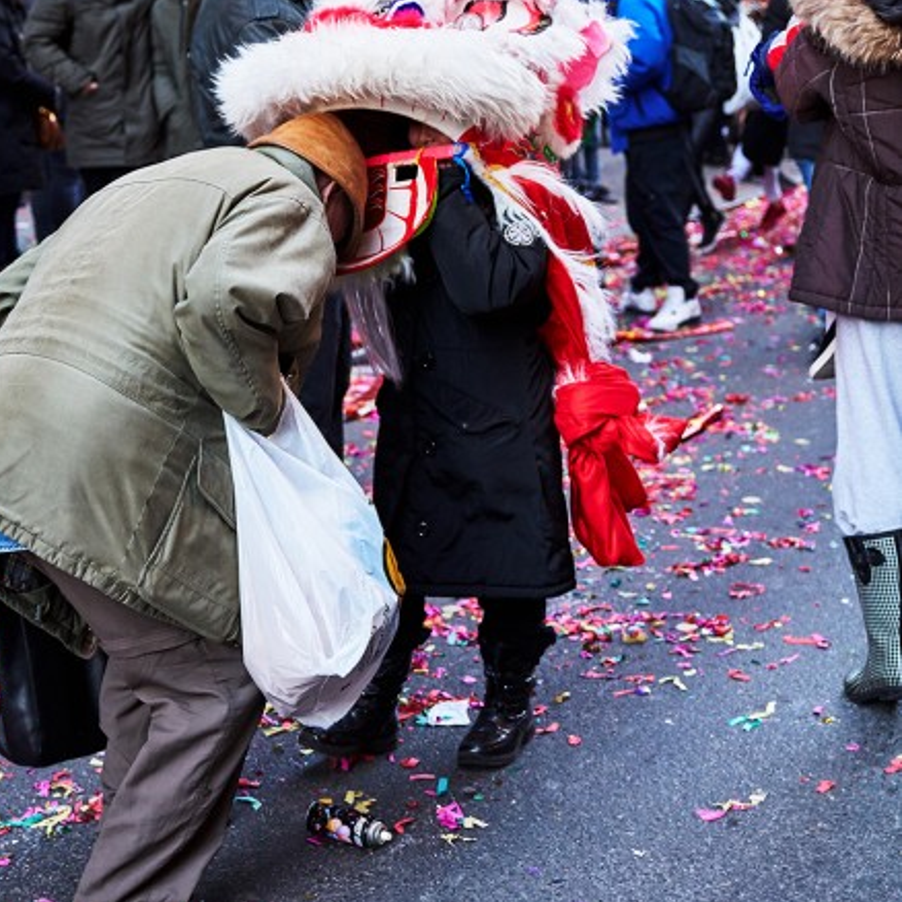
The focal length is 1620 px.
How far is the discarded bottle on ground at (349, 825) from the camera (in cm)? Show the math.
Edges: (306, 816), (393, 836)
Actual span ≈ 20.3 cm
Apparent span = √((393 - 306)² + (836 - 816)²) = 89 px
Distance = focal length · actual span / apparent span = 1620 · 20.3 / 89 = 369.5 cm
